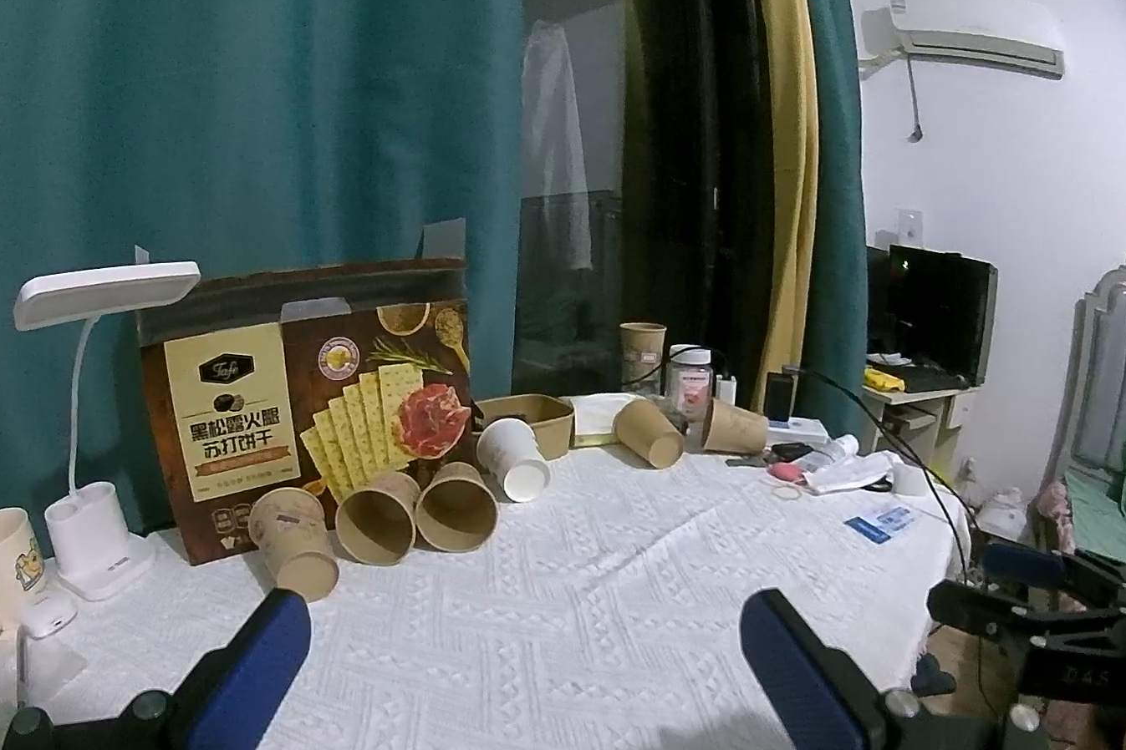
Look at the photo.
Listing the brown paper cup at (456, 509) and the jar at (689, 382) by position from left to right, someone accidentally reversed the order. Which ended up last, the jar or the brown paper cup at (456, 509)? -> the brown paper cup
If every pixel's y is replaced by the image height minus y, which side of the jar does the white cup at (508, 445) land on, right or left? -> left
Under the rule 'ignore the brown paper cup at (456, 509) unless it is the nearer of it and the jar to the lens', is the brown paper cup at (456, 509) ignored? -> no
